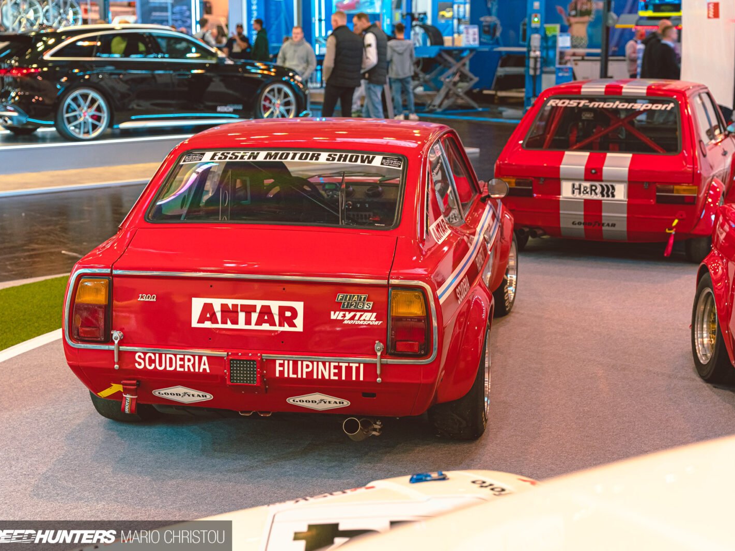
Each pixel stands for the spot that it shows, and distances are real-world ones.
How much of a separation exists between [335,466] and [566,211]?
412cm

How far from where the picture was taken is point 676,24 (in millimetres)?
20302

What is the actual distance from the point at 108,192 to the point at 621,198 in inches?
262

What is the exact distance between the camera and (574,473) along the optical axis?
1.84 metres

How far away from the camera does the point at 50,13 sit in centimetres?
1873

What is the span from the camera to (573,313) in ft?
21.0

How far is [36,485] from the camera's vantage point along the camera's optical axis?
3824 mm

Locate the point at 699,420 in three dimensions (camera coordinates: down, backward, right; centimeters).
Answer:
(70, -452, 160)

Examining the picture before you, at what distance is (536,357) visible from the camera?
17.9 ft

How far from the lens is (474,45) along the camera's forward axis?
21.8m

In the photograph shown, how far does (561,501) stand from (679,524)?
204 mm

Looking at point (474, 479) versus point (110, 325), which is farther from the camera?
point (110, 325)

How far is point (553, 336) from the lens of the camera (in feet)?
19.3

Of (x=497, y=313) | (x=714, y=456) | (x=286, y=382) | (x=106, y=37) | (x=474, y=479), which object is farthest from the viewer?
(x=106, y=37)

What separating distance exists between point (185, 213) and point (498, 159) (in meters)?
3.90

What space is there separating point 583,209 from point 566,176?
296mm

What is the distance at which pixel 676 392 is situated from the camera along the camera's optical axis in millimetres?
4916

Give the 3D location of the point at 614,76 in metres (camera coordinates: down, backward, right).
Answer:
(-4.58, -21.54, 5.68)

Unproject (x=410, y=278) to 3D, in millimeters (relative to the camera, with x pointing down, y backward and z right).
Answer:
(10, -3572, 163)

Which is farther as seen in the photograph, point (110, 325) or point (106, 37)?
point (106, 37)

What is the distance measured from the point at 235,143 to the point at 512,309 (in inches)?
108

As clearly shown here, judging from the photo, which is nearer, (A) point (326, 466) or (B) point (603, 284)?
(A) point (326, 466)

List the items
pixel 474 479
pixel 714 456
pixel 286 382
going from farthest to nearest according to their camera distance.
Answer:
pixel 286 382
pixel 474 479
pixel 714 456
